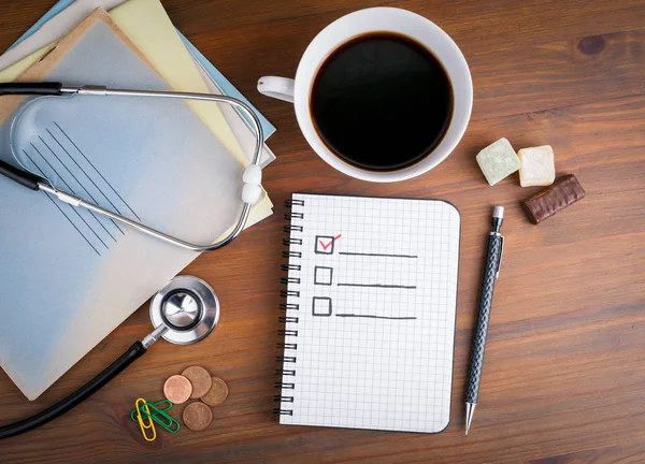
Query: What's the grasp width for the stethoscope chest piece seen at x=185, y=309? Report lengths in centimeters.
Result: In reality, the stethoscope chest piece seen at x=185, y=309 is 4.3 centimetres wide.
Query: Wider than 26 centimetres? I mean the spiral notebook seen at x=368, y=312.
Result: No
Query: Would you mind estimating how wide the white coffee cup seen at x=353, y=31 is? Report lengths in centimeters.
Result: Measured across, the white coffee cup seen at x=353, y=31 comes to 9.9 centimetres.
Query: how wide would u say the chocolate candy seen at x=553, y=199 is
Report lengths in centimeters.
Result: For the chocolate candy seen at x=553, y=199, the width is 1.6 centimetres.
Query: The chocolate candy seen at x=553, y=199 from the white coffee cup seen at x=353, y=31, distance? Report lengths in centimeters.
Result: Going straight from the chocolate candy seen at x=553, y=199 to the white coffee cup seen at x=353, y=31 covers 16.2 centimetres.
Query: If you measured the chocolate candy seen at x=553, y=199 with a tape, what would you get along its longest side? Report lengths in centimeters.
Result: The true length of the chocolate candy seen at x=553, y=199, not its pixel size, is 3.8 centimetres.
